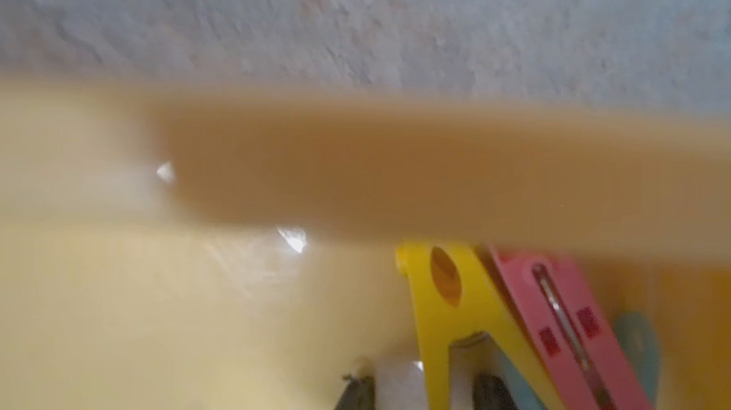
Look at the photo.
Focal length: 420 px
**To move the view from the red clothespin at (582, 343) over to the yellow clothespin at (452, 311), should the frame pan left or right? Answer in JSON.**
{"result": "left"}

**Dragging the mouse pointer from the red clothespin at (582, 343) to the yellow clothespin at (452, 311) in this image, which way would it move, right or left? Answer in JSON.**
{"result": "left"}

